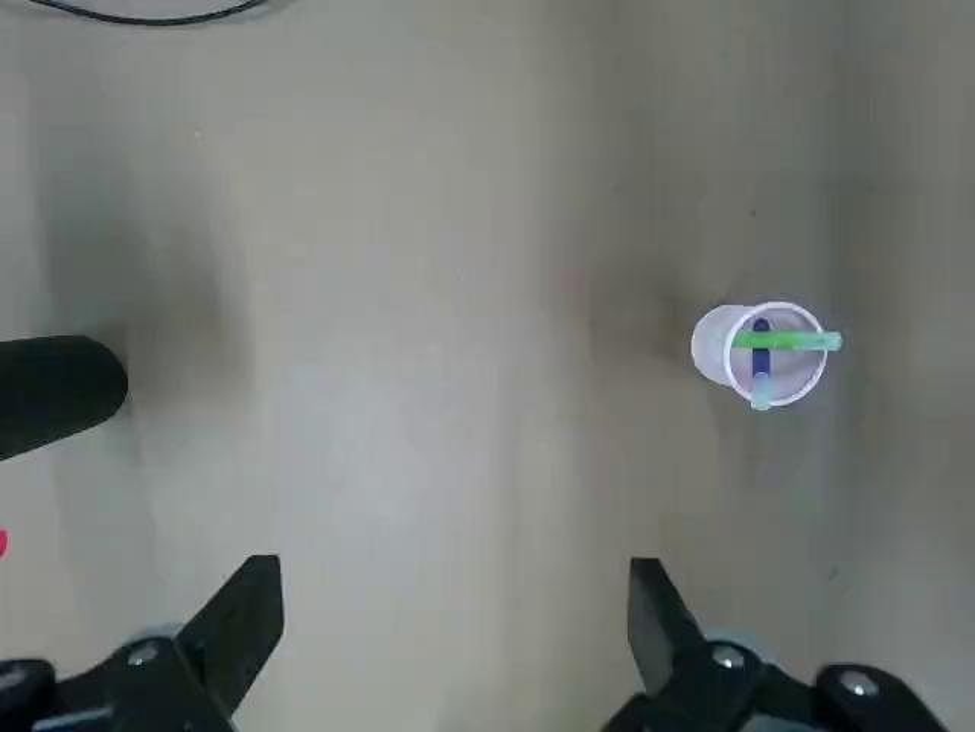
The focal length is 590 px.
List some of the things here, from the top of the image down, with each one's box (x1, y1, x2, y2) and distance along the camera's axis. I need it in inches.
1. white plastic cup: [692, 302, 827, 407]; 20.9 in
2. blue marker: [751, 317, 771, 412]; 20.8 in
3. green marker: [733, 329, 842, 351]; 21.2 in
4. black cylinder: [0, 336, 128, 459]; 18.9 in

